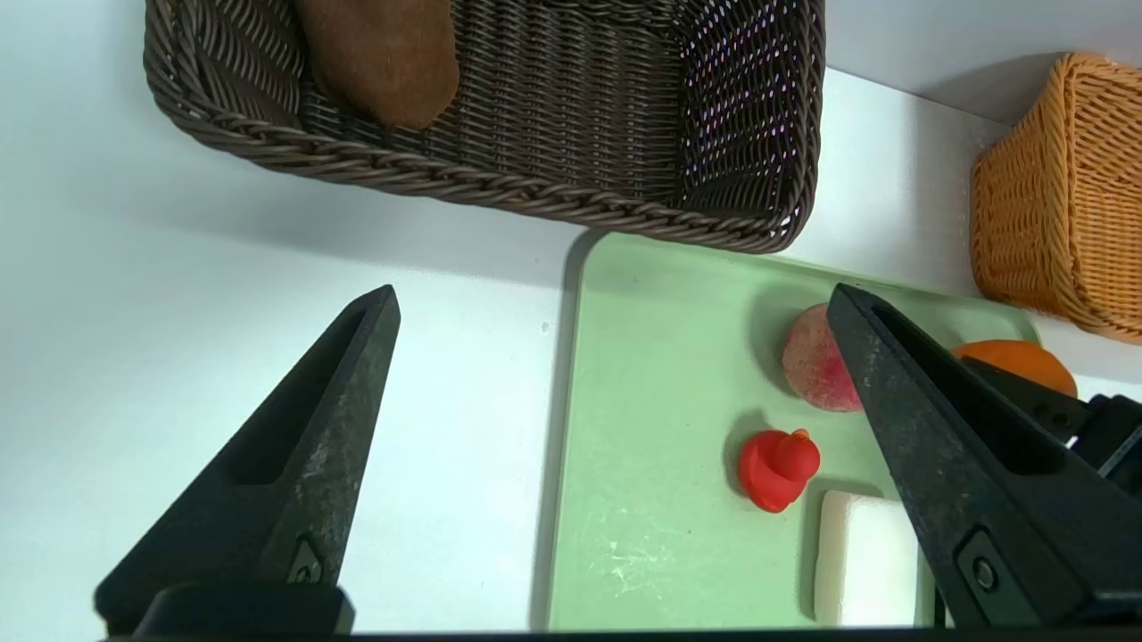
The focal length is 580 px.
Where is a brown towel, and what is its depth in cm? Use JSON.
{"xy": [382, 41], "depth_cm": 25.8}
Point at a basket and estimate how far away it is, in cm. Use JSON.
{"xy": [628, 123], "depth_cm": 37.2}
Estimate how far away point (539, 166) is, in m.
0.351
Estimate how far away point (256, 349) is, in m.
0.304
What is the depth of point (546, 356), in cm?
34.5
